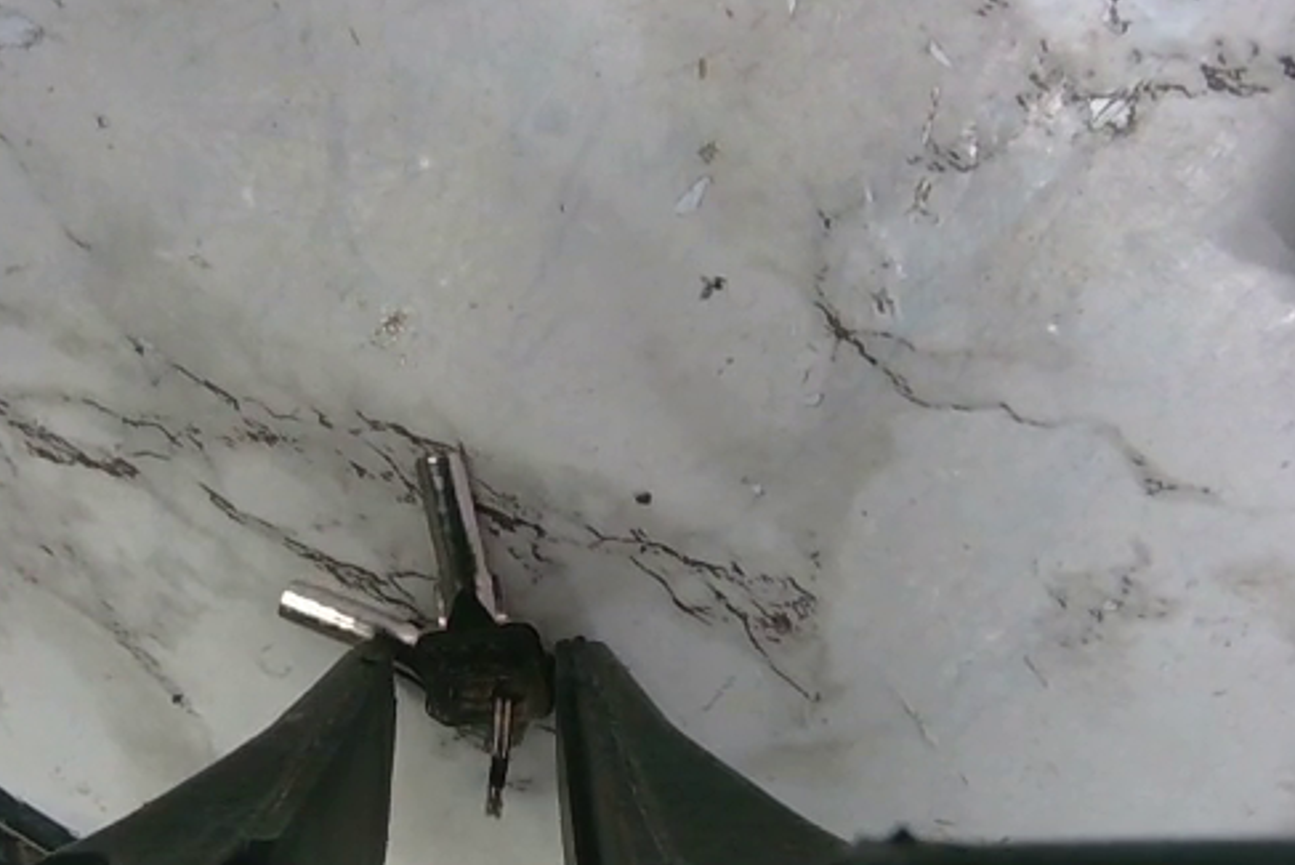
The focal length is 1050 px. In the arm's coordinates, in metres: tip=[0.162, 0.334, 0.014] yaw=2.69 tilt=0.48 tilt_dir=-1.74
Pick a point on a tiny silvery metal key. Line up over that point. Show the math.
Tiny silvery metal key: at (479, 666)
Where the gripper would land: (480, 665)
Error right in the image ≈ 0.001 m
Error up in the image ≈ 0.002 m
Image right, in the arm's axes = (cos(yaw), sin(yaw)) = (cos(2.69), sin(2.69)) = (-0.900, 0.436)
Image up, in the arm's axes = (-sin(yaw), cos(yaw)) = (-0.436, -0.900)
Move = error right · image right + error up · image up = 0.001 · (-0.900, 0.436) + 0.002 · (-0.436, -0.900) = (-0.002, -0.001) m
New position = tip + move = (0.162, 0.334) + (-0.002, -0.001) = (0.160, 0.333) m
Length of the move = √((-0.002)² + (-0.001)²) = 0.002 m
Lined up before moving (within 0.02 m)? 0.002 < 0.02, so yes
